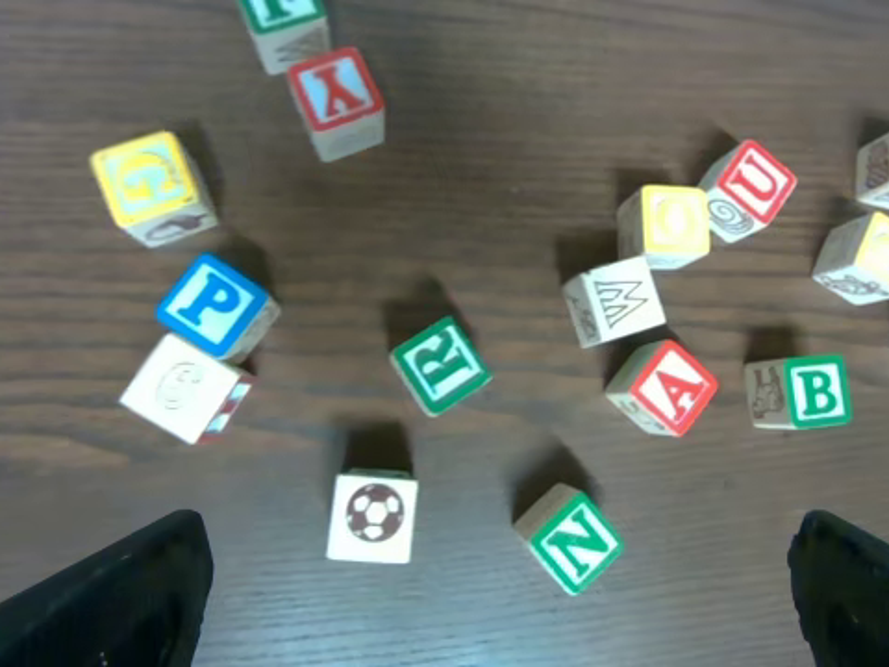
fingertip-to-ball cube at 376,515 lateral offset ... 43 mm to the left.
the ball cube at 376,515 camera range ... 220 mm.
